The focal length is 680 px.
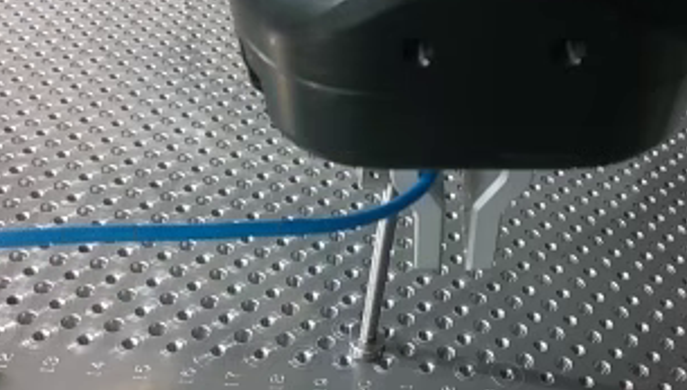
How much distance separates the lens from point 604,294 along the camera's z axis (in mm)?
377

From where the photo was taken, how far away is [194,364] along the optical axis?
1.046 feet

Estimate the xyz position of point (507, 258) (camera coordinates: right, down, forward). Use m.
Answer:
(0.097, 0.037, 0.395)

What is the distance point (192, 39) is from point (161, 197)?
0.677 ft

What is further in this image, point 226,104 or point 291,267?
point 226,104

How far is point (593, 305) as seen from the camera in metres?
0.369

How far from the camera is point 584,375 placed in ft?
1.082

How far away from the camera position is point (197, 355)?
1.062 feet

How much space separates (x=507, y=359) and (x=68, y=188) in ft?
0.874

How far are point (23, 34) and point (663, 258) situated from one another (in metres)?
0.489

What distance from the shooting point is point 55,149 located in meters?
0.440

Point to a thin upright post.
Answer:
(375, 282)

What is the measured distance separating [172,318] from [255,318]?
0.039 meters

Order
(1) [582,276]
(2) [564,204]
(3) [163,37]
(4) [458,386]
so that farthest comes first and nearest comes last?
(3) [163,37], (2) [564,204], (1) [582,276], (4) [458,386]

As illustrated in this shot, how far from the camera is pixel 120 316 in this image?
1.111 feet

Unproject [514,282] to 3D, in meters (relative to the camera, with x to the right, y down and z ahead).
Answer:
(0.096, 0.050, 0.378)

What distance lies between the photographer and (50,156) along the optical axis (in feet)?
1.424

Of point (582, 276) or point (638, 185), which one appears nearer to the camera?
point (582, 276)
